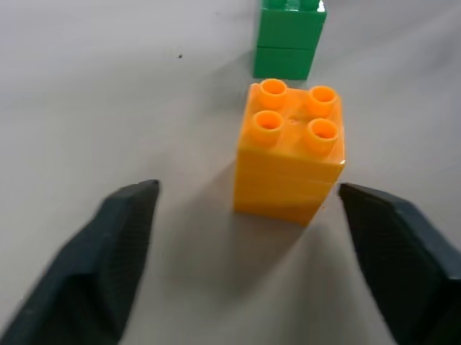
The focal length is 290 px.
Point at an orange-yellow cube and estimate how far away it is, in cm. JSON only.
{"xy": [291, 159], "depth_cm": 8.4}
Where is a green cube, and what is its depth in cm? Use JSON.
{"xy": [288, 39], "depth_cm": 14.1}
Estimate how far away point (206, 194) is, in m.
0.112
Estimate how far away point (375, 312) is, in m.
0.082
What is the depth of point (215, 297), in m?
0.090
